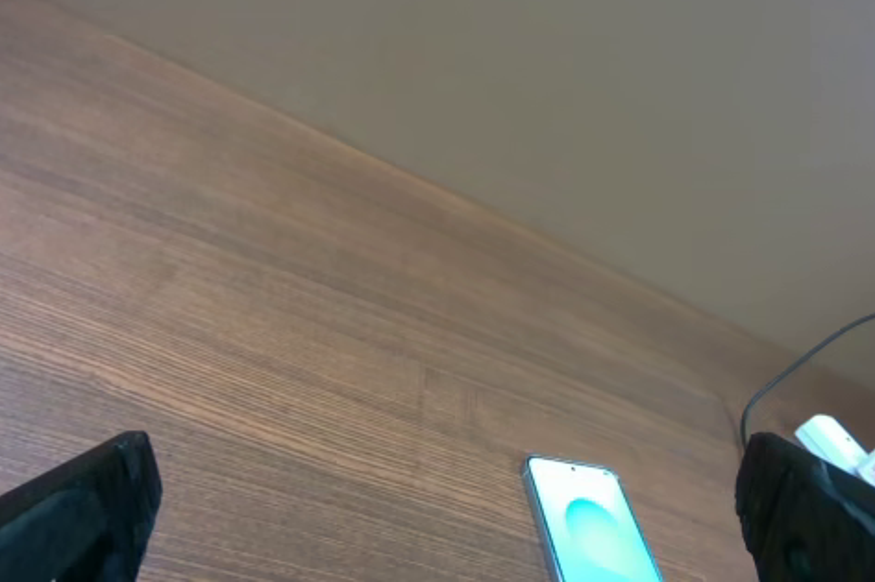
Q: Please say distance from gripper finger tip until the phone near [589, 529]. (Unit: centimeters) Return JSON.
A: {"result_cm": 27.8}
